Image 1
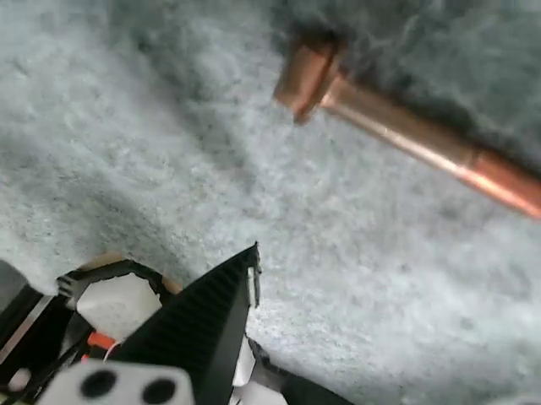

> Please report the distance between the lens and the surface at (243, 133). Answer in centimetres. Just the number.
13
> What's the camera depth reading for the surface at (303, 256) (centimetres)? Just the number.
16
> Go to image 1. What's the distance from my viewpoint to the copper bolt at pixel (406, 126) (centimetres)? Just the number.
11
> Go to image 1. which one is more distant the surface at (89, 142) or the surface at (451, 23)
surface at (89, 142)
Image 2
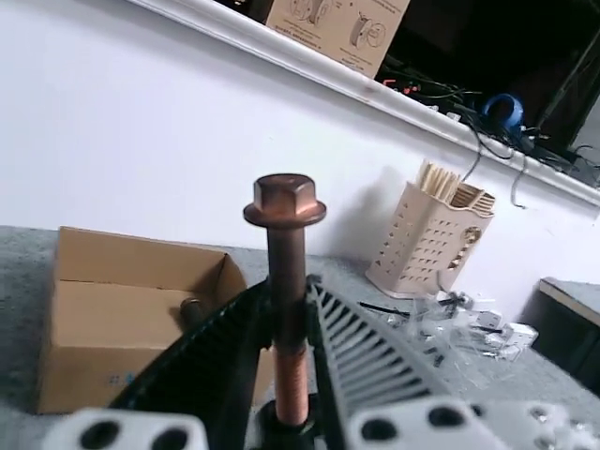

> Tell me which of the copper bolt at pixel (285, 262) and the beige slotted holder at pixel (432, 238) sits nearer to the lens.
copper bolt
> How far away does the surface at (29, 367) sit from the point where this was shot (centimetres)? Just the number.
26
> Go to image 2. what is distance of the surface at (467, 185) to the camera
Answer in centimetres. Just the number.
68
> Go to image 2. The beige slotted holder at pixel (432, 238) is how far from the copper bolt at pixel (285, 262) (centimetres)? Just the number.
54
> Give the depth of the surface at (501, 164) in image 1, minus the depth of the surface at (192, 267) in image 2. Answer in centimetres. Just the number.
-31
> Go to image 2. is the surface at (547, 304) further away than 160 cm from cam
Nope.
